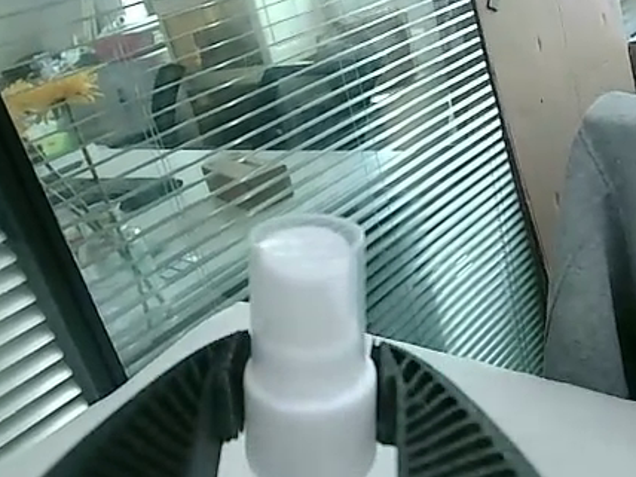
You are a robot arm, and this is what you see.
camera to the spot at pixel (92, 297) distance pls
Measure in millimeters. Approx. 723 mm.
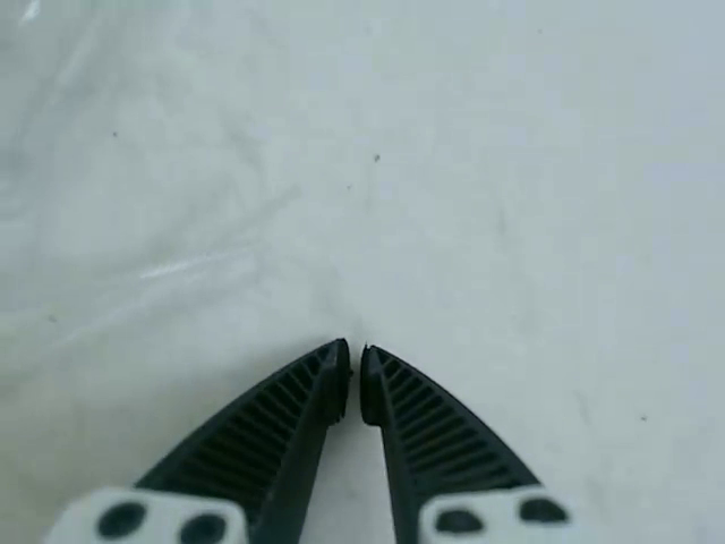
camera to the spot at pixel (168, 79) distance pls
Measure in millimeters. Approx. 152 mm.
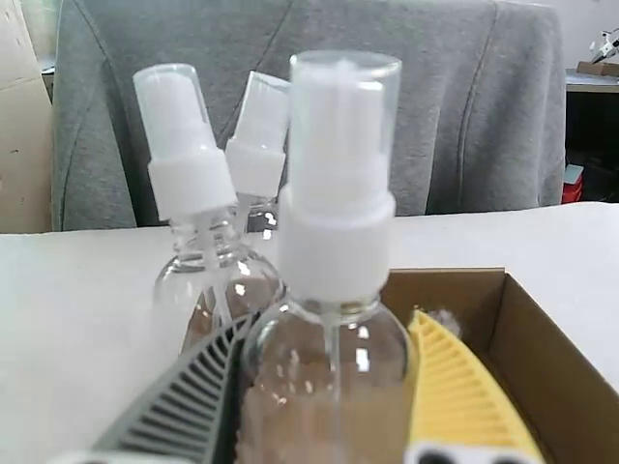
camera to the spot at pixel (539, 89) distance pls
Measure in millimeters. Approx. 454 mm.
